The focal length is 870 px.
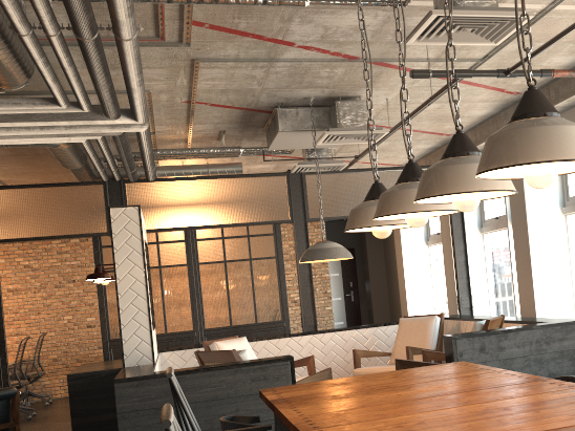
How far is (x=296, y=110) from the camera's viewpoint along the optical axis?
892 centimetres

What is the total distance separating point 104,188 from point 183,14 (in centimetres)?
494

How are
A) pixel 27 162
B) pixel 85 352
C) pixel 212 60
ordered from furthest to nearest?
pixel 85 352, pixel 27 162, pixel 212 60

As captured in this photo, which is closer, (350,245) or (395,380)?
(395,380)

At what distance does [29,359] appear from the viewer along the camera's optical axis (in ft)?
49.3

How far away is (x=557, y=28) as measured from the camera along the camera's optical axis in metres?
6.48

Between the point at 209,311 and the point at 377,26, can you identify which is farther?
the point at 209,311

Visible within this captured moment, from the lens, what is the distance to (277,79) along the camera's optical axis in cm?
778

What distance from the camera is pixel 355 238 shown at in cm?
1841

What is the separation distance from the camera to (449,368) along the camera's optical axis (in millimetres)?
4673

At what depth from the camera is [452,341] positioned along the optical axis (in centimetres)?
664

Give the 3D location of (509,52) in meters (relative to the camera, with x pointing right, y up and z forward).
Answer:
(1.81, 1.37, 7.15)

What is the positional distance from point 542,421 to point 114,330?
9.31 m

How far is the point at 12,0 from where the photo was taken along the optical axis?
14.8ft

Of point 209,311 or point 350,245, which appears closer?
point 209,311

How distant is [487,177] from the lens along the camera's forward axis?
2455 millimetres

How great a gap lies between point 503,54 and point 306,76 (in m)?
1.67

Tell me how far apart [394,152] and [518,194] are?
3302 mm

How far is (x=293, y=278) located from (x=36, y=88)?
8295mm

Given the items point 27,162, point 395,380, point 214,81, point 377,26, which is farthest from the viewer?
point 27,162

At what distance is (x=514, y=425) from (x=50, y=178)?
1089cm

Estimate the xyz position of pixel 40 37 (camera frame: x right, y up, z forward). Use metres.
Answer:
(-1.52, 1.14, 6.37)

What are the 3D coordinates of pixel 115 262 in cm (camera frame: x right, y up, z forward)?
(-130, -39, 759)
